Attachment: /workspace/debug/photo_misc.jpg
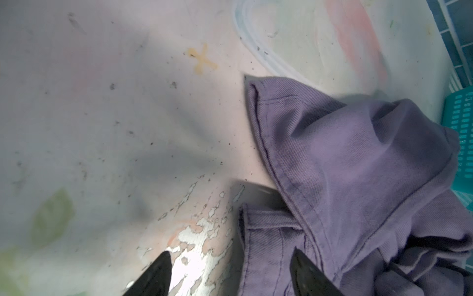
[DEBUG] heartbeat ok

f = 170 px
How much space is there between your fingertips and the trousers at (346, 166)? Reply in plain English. 147 millimeters.
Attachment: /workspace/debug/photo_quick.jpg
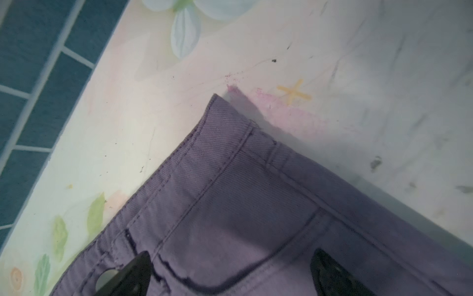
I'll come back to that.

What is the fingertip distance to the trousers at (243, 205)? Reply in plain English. It's 30 millimeters.
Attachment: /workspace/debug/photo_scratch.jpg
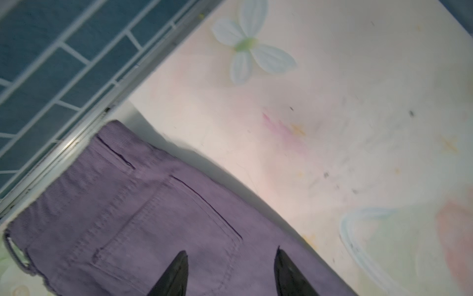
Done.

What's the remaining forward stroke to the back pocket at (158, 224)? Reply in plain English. Something like 88 millimeters.
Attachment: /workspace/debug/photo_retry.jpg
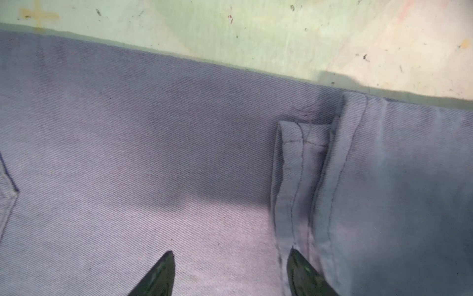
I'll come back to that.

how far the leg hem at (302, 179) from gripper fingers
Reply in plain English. Around 66 millimeters, I'd say.
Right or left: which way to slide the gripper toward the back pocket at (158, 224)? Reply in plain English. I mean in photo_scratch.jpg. Left!
